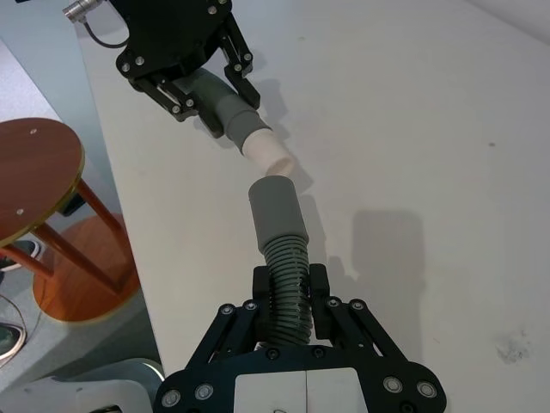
the point at [404, 146] camera range	31.5 cm
the point at [9, 100] → the point at [77, 92] length	128.9 cm
the point at [44, 350] depth	103.7 cm
distance from camera to the point at [475, 120]	32.6 cm
estimated 3D distance, the point at [57, 324] to the point at [425, 249]	121.1 cm
farther from camera (the point at [57, 324] vs the point at [9, 100])	The point at [9, 100]
